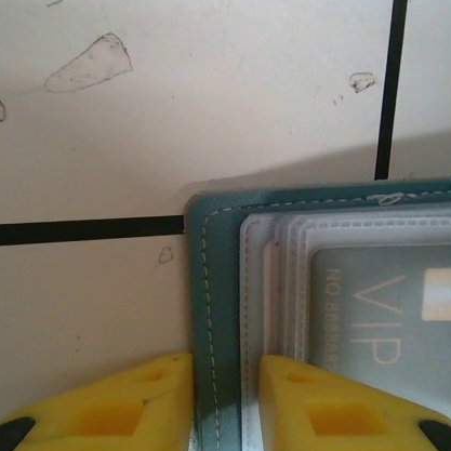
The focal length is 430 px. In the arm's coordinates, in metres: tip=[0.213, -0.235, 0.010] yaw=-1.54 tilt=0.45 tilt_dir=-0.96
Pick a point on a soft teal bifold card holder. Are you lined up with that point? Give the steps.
Soft teal bifold card holder: pixel (214, 217)
Where the gripper would land: (227, 373)
Gap right in the image ≈ -0.003 m
Gap up in the image ≈ 0.035 m
Image right, in the arm's axes = (cos(yaw), sin(yaw)) = (cos(-1.54), sin(-1.54)) = (0.031, -1.000)
Image up, in the arm's axes = (-sin(yaw), cos(yaw)) = (1.000, 0.031)
Move = gap right × image right + gap up × image up = -0.003 × (0.031, -1.000) + 0.035 × (1.000, 0.031) = (0.035, 0.004) m
Goal = tip + move = (0.213, -0.235) + (0.035, 0.004) = (0.248, -0.231) m
Distance to move = √(0.035² + 0.004²) = 0.035 m
Lined up (within 0.02 m)? 0.035 ≥ 0.02, so no
